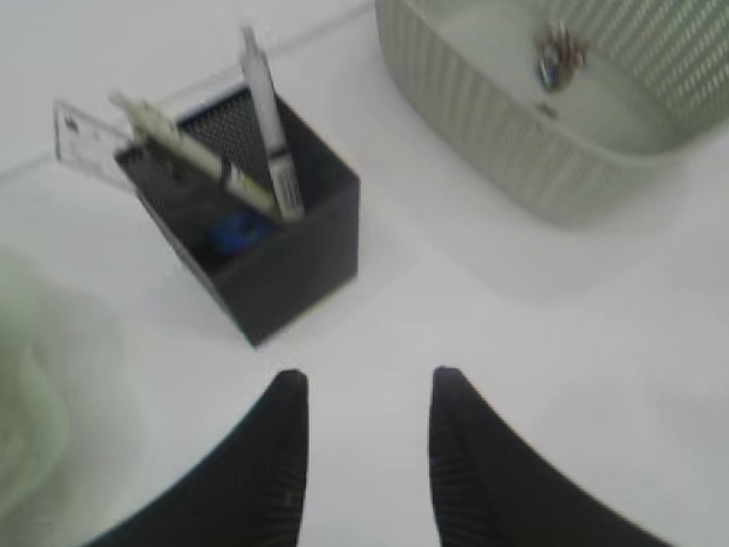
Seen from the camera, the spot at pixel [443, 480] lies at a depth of 107mm.
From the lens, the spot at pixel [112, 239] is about 336mm away.
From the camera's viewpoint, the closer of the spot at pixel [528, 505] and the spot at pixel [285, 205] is the spot at pixel [528, 505].
